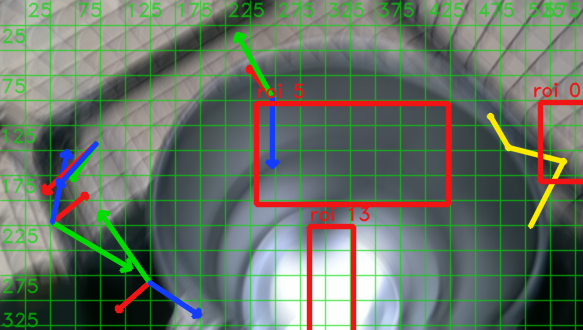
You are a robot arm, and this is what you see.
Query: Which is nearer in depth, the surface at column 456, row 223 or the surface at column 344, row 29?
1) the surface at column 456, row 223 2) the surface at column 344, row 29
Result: 1) the surface at column 456, row 223
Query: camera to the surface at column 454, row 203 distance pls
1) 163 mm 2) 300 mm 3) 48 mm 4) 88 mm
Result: 4) 88 mm
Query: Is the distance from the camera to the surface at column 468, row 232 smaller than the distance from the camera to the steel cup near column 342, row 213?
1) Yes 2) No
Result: 1) Yes
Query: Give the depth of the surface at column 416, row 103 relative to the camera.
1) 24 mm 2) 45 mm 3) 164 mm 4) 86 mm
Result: 4) 86 mm
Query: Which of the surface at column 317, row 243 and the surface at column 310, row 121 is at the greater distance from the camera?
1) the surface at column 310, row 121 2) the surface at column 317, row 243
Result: 2) the surface at column 317, row 243
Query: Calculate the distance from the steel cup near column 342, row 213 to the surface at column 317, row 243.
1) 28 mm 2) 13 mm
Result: 2) 13 mm
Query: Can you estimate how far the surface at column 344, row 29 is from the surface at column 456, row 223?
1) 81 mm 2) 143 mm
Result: 2) 143 mm
